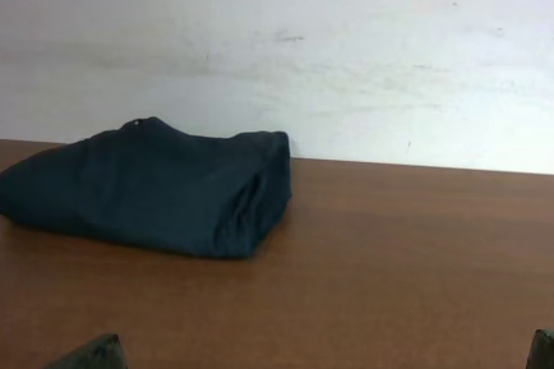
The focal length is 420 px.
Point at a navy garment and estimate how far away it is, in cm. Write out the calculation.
Pixel: (152, 187)
Endpoints: (9, 168), (287, 199)
Span in pixels = sqrt((287 - 9)^2 + (199 - 168)^2) = 280 px
Physical span ≈ 28.3 cm
Depth = focal length * physical span / span in pixels = 420 * 28.3 / 280 = 42.5 cm
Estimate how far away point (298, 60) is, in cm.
56.4
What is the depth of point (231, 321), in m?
0.331
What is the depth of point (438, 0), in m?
0.529
